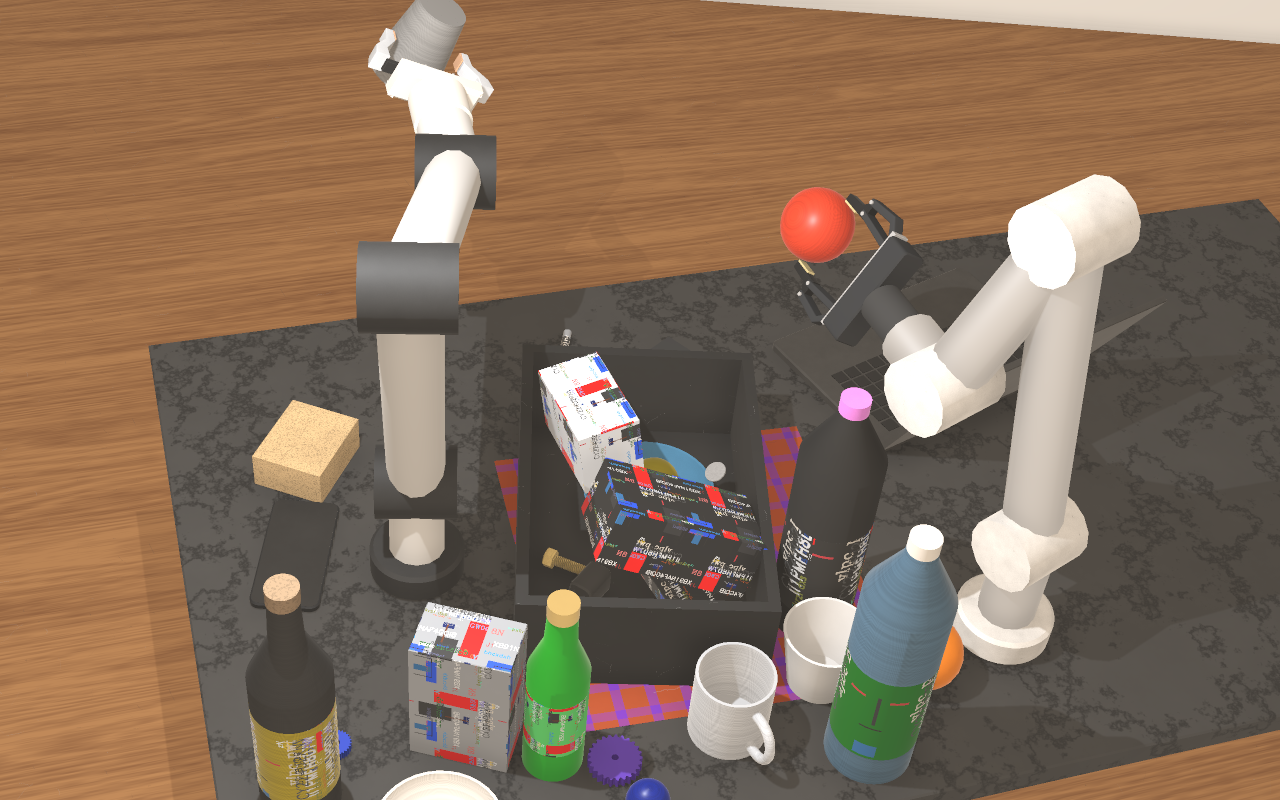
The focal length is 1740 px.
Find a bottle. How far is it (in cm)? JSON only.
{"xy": [292, 704], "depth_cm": 149.3}
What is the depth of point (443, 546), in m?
1.835
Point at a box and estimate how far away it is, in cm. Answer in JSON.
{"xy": [589, 416], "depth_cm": 181.2}
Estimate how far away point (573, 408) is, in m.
1.822
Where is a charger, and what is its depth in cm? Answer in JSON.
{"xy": [592, 581], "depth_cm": 182.0}
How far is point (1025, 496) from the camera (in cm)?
170.5
